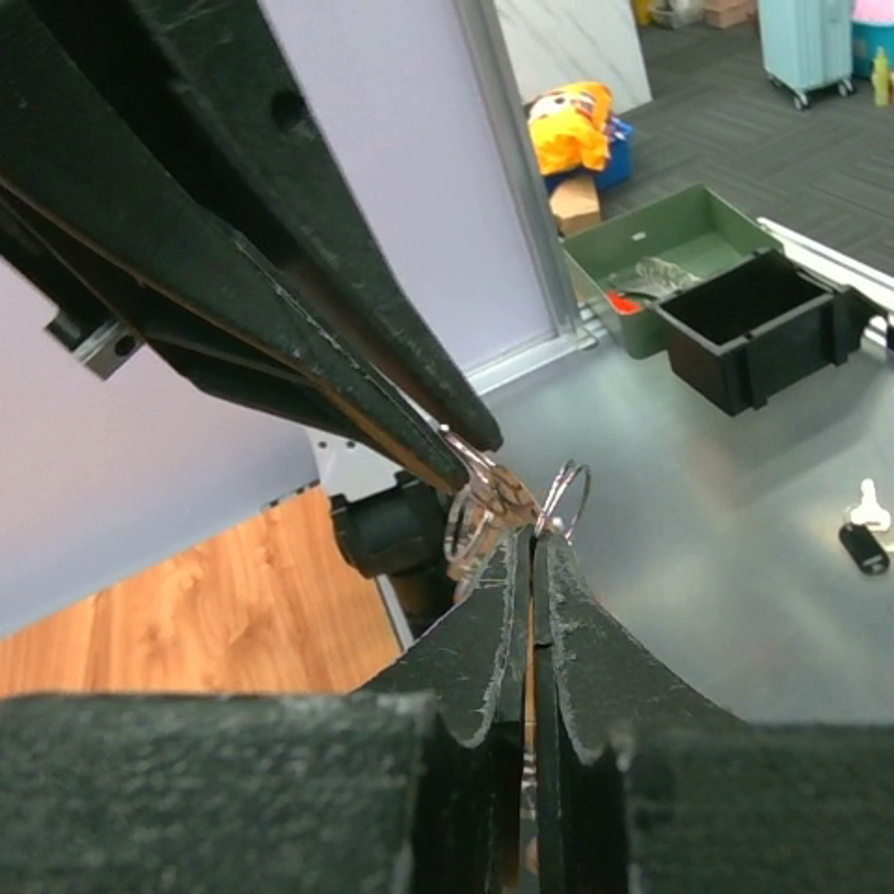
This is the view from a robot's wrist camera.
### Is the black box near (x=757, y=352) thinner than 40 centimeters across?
yep

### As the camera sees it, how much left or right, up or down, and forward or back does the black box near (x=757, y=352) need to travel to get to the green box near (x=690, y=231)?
0.4 centimeters left / 18.1 centimeters up / 28.2 centimeters forward

